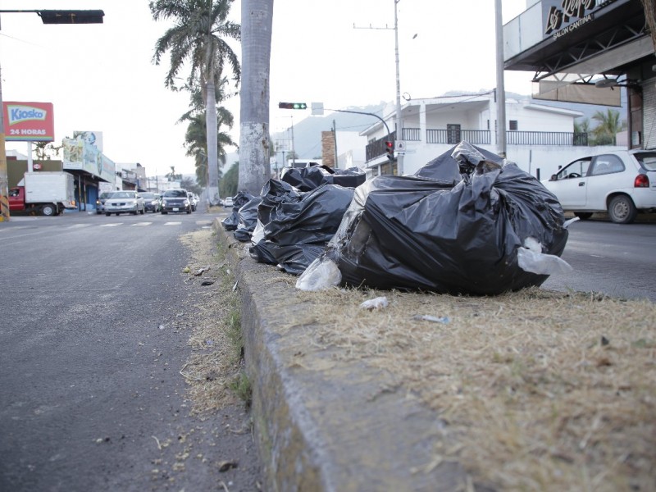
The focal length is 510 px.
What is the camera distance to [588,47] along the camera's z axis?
49.1 ft

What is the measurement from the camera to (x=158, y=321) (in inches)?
170

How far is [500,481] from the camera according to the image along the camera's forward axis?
1078 millimetres

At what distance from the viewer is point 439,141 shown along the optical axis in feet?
100

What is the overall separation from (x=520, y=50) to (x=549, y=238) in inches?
574

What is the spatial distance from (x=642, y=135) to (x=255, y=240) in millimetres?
15411

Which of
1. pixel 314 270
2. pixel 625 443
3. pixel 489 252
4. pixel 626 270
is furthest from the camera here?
pixel 626 270

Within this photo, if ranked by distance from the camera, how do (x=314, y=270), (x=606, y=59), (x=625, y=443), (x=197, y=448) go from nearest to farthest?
(x=625, y=443) < (x=197, y=448) < (x=314, y=270) < (x=606, y=59)

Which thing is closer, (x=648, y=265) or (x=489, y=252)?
(x=489, y=252)

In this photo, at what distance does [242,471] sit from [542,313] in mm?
1593

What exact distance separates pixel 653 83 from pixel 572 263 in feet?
39.2

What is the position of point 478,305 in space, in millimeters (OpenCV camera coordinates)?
(823, 325, 2793)

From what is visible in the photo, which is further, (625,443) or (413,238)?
(413,238)

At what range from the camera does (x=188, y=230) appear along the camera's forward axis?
46.4 ft

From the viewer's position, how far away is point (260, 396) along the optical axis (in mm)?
2152

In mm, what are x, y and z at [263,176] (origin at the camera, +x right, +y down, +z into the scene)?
(-1224, -1317, 9703)

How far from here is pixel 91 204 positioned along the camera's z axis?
5247 cm

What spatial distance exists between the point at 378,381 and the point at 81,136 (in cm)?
5561

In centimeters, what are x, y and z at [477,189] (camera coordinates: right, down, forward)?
(85, -32, 289)

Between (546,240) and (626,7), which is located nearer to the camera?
(546,240)

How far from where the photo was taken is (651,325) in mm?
2156

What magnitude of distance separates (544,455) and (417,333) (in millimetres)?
1030

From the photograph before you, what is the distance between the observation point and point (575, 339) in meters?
1.94
